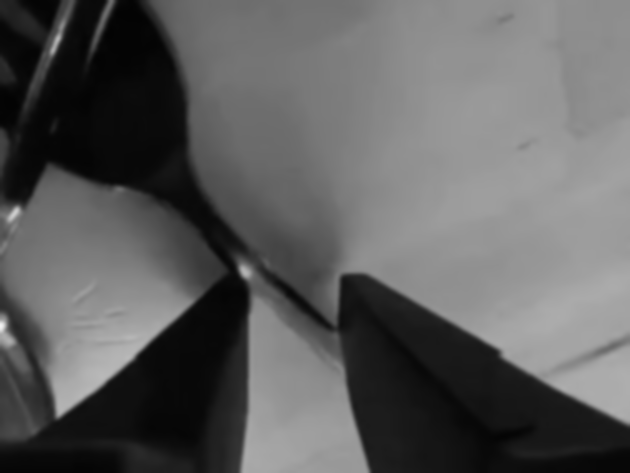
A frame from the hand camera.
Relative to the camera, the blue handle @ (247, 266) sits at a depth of 10.2 centimetres.
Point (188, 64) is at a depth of 8.0 centimetres.
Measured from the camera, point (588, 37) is 9.9 centimetres away.
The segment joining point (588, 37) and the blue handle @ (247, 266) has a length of 6.0 centimetres.
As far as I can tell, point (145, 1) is 7.4 centimetres from the camera.
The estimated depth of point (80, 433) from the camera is 5.8 centimetres.
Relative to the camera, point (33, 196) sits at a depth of 8.3 centimetres.
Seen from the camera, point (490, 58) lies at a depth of 9.5 centimetres.
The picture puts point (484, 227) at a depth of 11.5 centimetres.
